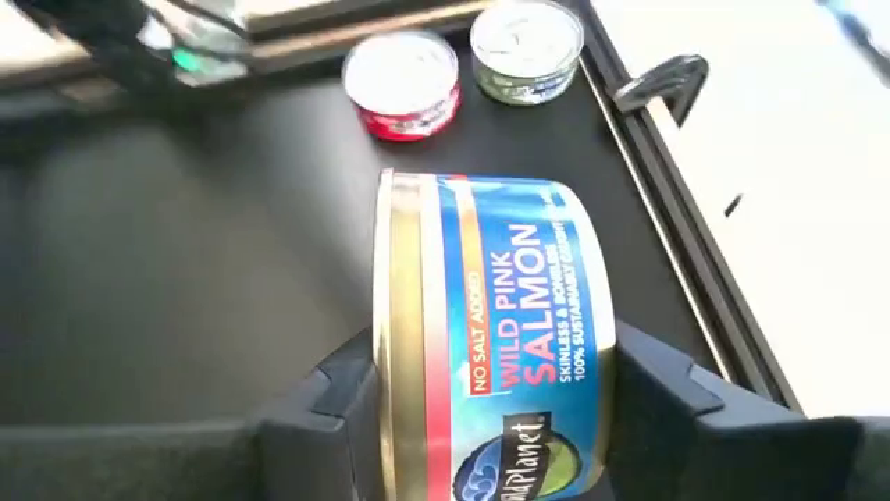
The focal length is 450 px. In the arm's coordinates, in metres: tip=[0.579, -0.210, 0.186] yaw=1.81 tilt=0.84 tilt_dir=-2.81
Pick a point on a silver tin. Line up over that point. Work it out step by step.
Silver tin: at (526, 52)
Spot straight below the gripper: (493, 328)
Gap right in the image ~ 0.034 m
Gap up in the image ~ 0.260 m
Image right, in the arm's axes = (cos(yaw), sin(yaw)) = (cos(1.81), sin(1.81)) = (-0.237, 0.972)
Image up, in the arm's axes = (-sin(yaw), cos(yaw)) = (-0.972, -0.237)
Move = gap right * image right + gap up * image up = 0.034 * (-0.237, 0.972) + 0.260 * (-0.972, -0.237) = (-0.261, -0.029) m
Target = tip + move = (0.579, -0.210) + (-0.261, -0.029) = (0.318, -0.239) m
Length of the move = sqrt((-0.261)**2 + (-0.029)**2) = 0.263 m
Lined up before moving (within 0.02 m)? 0.263 >= 0.02, so no
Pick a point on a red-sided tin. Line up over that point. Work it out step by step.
Red-sided tin: at (403, 84)
Spot straight below the gripper: (493, 328)
Gap right in the image ~ -0.059 m
Gap up in the image ~ 0.231 m
Image right, in the arm's axes = (cos(yaw), sin(yaw)) = (cos(1.81), sin(1.81)) = (-0.237, 0.972)
Image up, in the arm's axes = (-sin(yaw), cos(yaw)) = (-0.972, -0.237)
Move = gap right * image right + gap up * image up = -0.059 * (-0.237, 0.972) + 0.231 * (-0.972, -0.237) = (-0.211, -0.112) m
Target = tip + move = (0.579, -0.210) + (-0.211, -0.112) = (0.368, -0.322) m
Length of the move = sqrt((-0.211)**2 + (-0.112)**2) = 0.239 m
Lined up before moving (within 0.02 m)? 0.239 >= 0.02, so no
